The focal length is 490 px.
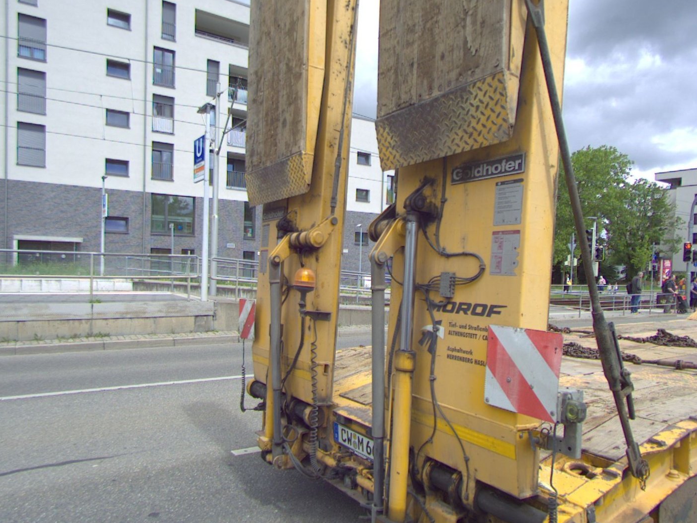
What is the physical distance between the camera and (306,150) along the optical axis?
117 inches

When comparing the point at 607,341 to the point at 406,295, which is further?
the point at 607,341

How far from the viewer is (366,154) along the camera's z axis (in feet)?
7.48

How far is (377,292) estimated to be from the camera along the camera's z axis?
89.0 inches

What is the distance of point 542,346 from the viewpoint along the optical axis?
395cm

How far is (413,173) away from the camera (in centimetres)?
215

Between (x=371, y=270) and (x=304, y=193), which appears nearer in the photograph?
(x=371, y=270)

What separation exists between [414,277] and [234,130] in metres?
1.96

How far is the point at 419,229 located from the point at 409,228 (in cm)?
5

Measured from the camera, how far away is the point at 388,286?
226cm

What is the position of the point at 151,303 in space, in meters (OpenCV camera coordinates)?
(-3.92, 0.80, 9.44)

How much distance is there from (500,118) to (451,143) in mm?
279

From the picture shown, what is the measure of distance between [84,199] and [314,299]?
97.4ft

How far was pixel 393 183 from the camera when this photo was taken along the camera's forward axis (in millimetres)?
2305

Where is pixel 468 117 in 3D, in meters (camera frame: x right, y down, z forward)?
(0.43, -0.50, 1.82)

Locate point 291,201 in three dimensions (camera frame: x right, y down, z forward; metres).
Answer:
(-0.37, -0.36, 3.11)

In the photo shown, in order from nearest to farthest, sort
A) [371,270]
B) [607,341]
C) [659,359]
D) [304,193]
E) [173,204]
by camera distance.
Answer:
1. [371,270]
2. [304,193]
3. [659,359]
4. [607,341]
5. [173,204]

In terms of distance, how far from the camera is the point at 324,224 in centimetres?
298

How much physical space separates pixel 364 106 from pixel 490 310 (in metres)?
1.06

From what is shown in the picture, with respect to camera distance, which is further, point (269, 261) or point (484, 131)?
point (269, 261)

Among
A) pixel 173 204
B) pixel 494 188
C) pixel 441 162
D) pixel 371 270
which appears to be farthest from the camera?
pixel 173 204

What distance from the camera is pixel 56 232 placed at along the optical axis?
27.2 meters

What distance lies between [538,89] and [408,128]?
498 mm
